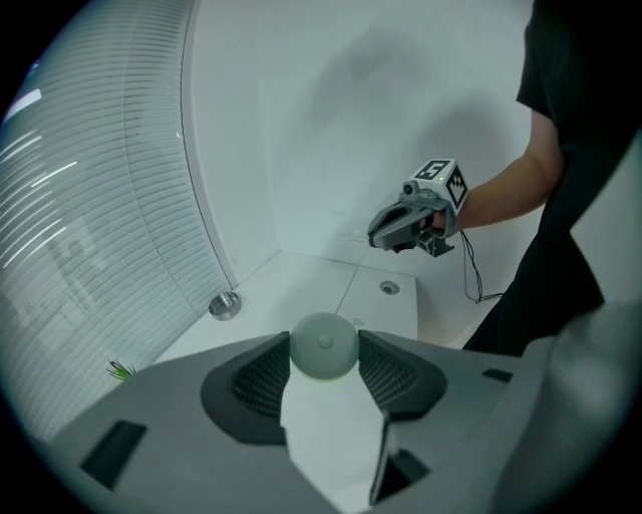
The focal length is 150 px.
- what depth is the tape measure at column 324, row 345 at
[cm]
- Approx. 9.6 centimeters
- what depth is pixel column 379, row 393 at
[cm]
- Approx. 6.2 centimeters
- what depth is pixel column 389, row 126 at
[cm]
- Approx. 34.8 centimeters
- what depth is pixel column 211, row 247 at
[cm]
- Approx. 44.5 centimeters
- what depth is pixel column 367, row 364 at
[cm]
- Approx. 7.9 centimeters
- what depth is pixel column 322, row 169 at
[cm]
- Approx. 49.7 centimeters
